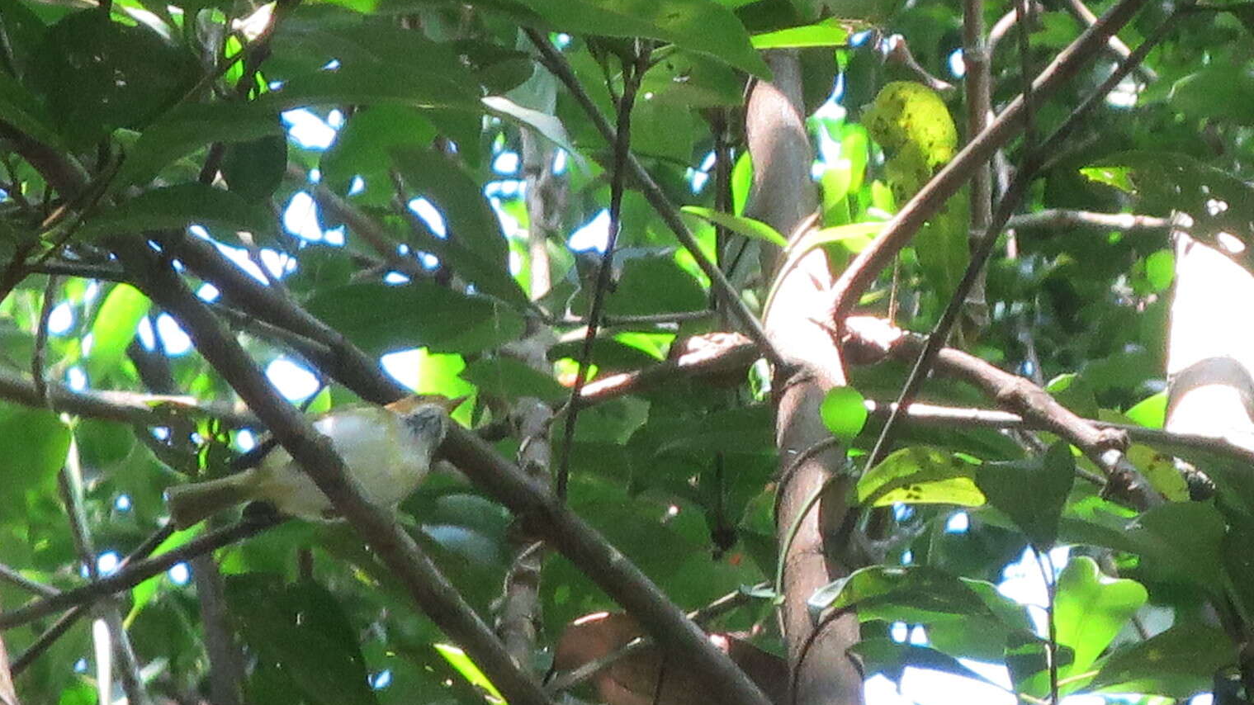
Operator: Edge to edge, how wide is the bird? Give it in centimeters. Answer in JSON.
Robot: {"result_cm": 4.0}
Operator: I'd like the real length of the bird, please. Give it in centimeters. Answer in JSON.
Robot: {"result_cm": 12.6}
Operator: How far away does the thin twig at pixel (658, 201) sit from the point where this was shot? Give it in centimeters. Answer in JSON.
Robot: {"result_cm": 88.7}
Operator: Could you estimate how far the bird is from the camera? Give it in centimeters. Answer in JSON.
Robot: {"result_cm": 100.9}
